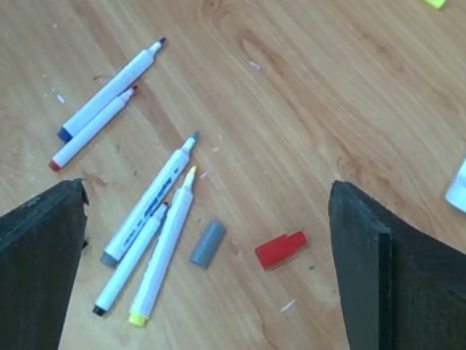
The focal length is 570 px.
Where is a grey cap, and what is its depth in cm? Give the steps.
Pixel: (203, 252)
Edges: (197, 265), (219, 221)
Apparent span = √((219 - 197)² + (265 - 221)²) = 49 px
Real span ≈ 3.2 cm
Depth = focal length · real span / apparent span = 570 · 3.2 / 49 = 37.2 cm
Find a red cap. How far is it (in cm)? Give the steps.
Pixel: (273, 251)
Edges: (258, 259), (305, 236)
Apparent span = √((305 - 258)² + (259 - 236)²) = 52 px
Real span ≈ 3.5 cm
Depth = focal length · real span / apparent span = 570 · 3.5 / 52 = 38.4 cm
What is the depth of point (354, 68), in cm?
43.8
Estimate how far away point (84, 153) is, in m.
0.417
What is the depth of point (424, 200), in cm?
39.0
